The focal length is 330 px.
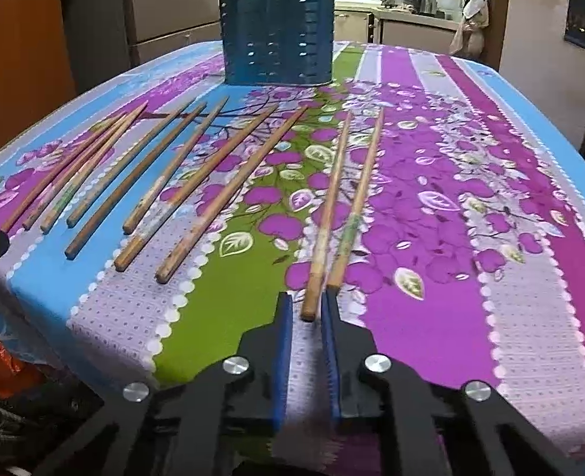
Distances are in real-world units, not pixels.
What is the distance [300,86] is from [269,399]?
0.376 metres

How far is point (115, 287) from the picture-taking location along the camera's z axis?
0.494ft

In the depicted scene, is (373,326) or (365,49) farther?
(365,49)

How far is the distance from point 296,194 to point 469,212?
0.114 meters

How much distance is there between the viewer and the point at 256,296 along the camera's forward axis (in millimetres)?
147

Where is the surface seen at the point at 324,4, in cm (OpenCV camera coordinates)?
(3.4, -27.1, 30.5)

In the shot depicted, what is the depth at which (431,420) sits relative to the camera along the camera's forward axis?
5.8 centimetres

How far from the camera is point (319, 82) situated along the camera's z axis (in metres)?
0.375

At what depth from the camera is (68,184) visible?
23.2cm

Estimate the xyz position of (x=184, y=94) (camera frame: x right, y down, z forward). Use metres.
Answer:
(-0.144, -0.186, 0.378)

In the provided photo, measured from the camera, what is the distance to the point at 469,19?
110.5cm

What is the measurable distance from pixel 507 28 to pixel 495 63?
0.193 meters

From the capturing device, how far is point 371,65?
18.64 inches

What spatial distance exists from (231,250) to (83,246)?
0.329ft

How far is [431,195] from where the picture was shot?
20.0 cm

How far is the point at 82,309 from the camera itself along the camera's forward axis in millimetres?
139

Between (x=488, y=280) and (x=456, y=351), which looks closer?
(x=456, y=351)

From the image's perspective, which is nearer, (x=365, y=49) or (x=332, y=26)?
(x=332, y=26)

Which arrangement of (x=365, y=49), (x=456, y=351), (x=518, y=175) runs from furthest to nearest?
(x=365, y=49) → (x=518, y=175) → (x=456, y=351)

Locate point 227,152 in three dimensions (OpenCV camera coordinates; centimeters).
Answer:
(-5.2, -6.6, 24.6)

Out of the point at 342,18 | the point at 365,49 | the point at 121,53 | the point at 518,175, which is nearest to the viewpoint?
the point at 518,175

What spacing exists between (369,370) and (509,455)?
4.3 centimetres

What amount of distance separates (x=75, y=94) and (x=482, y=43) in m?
1.750
